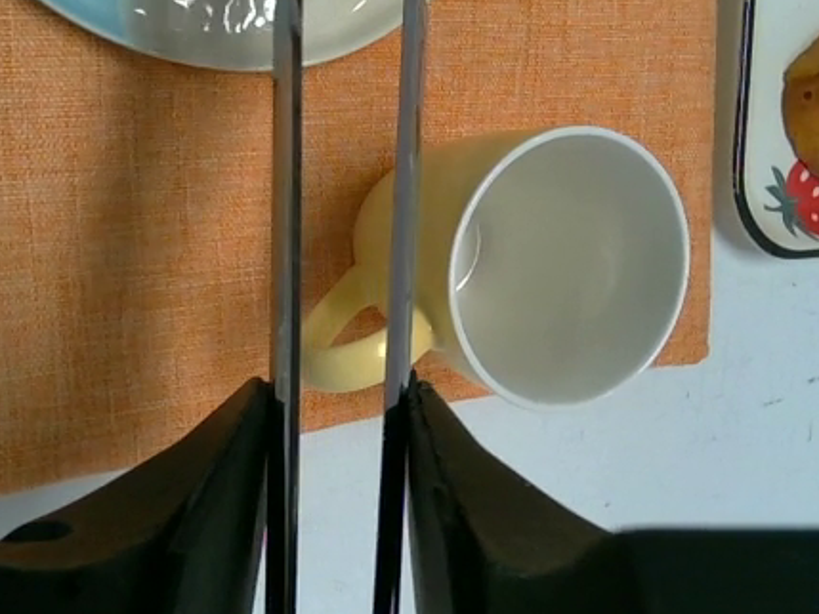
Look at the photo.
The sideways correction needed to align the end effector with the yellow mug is sixty-four millimetres right.
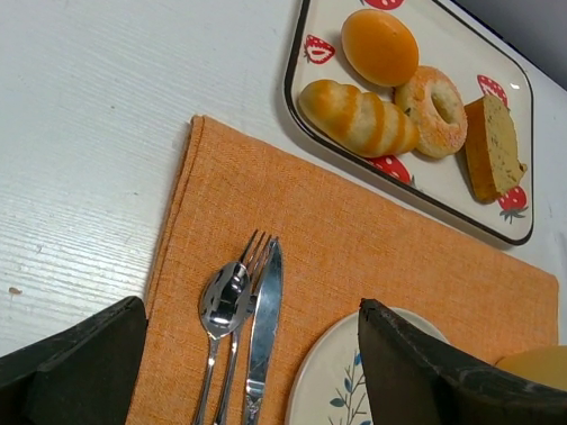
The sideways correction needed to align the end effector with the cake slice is two hundred fifty-two millimetres right.
